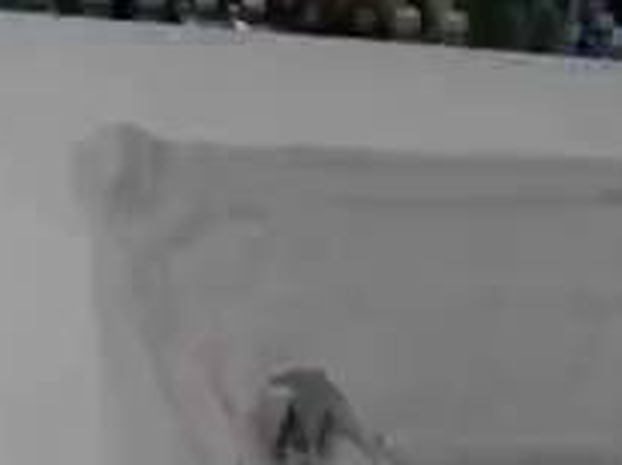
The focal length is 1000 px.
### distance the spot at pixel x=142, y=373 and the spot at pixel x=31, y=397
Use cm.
About 3.8 cm

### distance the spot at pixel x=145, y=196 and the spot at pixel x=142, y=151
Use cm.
About 3.8 cm

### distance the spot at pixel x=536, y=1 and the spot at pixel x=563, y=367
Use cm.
About 106.4 cm

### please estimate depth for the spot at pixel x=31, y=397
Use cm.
About 31.3 cm

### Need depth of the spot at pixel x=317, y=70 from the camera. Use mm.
About 596 mm

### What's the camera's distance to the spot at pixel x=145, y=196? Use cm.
About 42.8 cm

